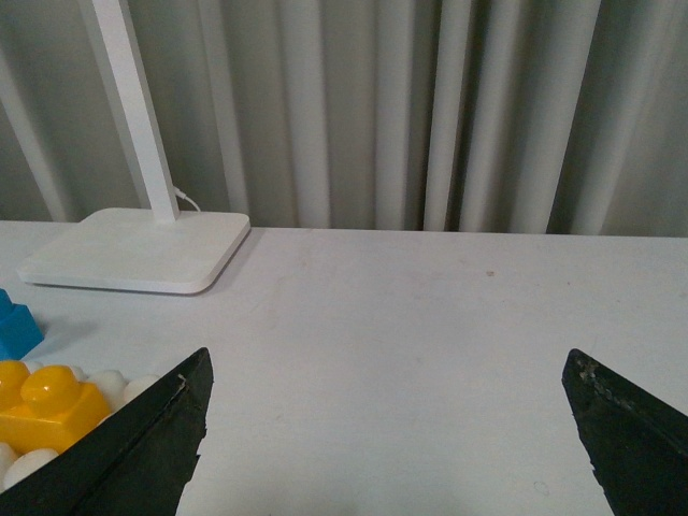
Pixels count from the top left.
you need to point at the yellow block - up or down in your camera picture?
=> down
How much farther forward along the gripper's pointing direction is the yellow block than the fingertips, in centimetres?
=> 7.9
How far must I translate sideways so my jaws align with the yellow block, in centimetres?
=> 16.5 to the left
